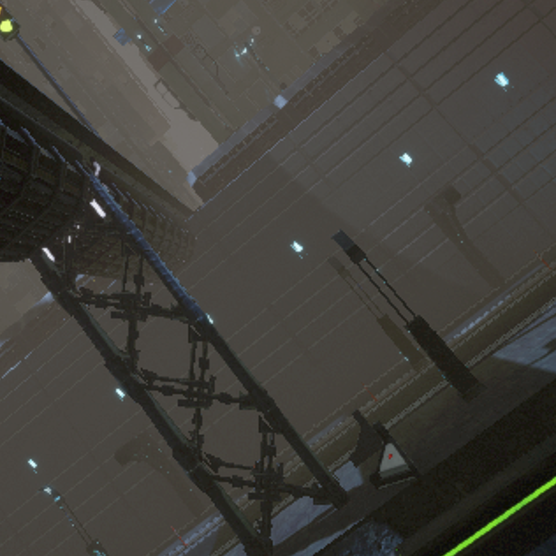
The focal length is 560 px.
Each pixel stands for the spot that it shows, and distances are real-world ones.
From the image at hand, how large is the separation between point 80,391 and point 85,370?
1.14m

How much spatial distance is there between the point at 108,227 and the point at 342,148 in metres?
15.8

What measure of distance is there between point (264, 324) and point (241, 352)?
1.81 m

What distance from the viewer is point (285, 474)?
22347mm

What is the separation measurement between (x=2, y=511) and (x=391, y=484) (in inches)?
952

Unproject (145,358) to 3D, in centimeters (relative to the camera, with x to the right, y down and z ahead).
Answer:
(-693, 415, 2823)

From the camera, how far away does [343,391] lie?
2753 centimetres

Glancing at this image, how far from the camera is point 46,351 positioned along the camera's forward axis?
1117 inches

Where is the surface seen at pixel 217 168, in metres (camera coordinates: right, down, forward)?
(-3.27, -5.61, 29.04)

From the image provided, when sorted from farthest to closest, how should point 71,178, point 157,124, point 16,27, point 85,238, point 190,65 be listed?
point 157,124 → point 190,65 → point 16,27 → point 85,238 → point 71,178

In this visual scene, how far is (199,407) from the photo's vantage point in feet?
47.8

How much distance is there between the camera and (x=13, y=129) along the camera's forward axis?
11642 millimetres

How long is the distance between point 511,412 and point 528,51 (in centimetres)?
2122

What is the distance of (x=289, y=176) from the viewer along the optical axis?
28.1 meters

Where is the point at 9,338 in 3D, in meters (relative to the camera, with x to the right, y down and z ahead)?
(-14.65, 3.32, 29.10)

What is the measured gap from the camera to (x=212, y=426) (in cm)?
2780

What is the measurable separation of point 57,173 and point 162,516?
68.5 feet

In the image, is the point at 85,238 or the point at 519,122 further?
the point at 519,122

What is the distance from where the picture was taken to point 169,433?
14.6 m

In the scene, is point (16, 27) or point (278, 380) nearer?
point (16, 27)

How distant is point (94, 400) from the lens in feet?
92.8

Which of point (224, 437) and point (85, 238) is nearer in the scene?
point (85, 238)

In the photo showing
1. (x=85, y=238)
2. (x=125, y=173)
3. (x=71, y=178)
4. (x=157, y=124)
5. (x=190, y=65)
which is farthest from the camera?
(x=157, y=124)
